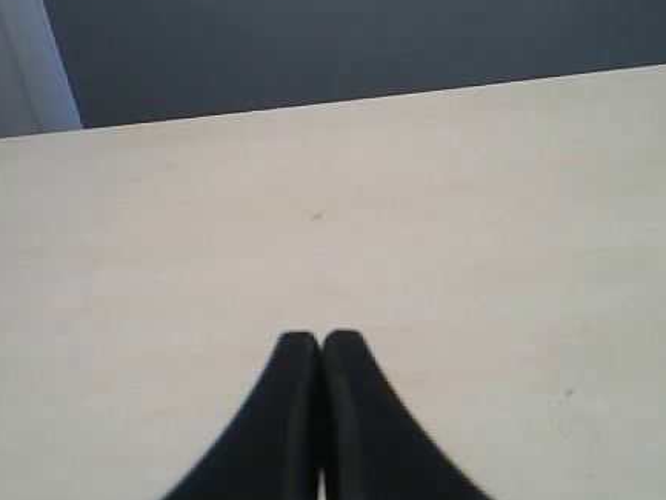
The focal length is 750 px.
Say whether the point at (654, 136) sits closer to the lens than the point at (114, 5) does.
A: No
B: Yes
B: Yes
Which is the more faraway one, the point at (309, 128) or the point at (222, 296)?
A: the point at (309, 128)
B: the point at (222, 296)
A: the point at (309, 128)
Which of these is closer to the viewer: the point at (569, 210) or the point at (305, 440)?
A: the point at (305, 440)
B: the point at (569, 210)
A: the point at (305, 440)
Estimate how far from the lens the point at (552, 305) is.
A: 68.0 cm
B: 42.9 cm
B: 42.9 cm
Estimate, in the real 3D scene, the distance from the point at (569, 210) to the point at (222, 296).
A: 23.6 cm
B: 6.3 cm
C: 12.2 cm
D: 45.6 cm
A: 23.6 cm
